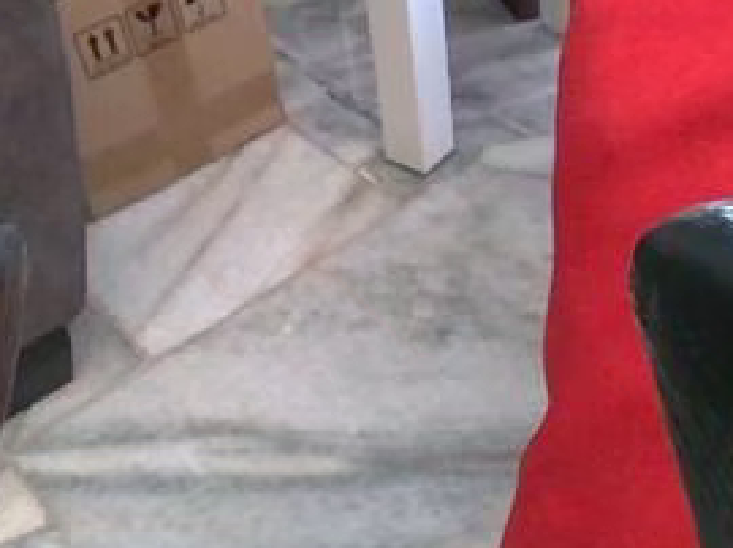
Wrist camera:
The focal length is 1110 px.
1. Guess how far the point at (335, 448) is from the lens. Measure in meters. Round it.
The point at (335, 448) sits about 0.81 m away.
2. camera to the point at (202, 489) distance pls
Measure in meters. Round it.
Around 0.80 m.
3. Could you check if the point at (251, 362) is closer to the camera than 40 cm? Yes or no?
No
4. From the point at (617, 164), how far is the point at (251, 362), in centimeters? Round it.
It's about 58 cm.
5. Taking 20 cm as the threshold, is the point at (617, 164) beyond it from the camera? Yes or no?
Yes
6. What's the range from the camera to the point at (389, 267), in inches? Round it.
It's roughly 37 in from the lens.
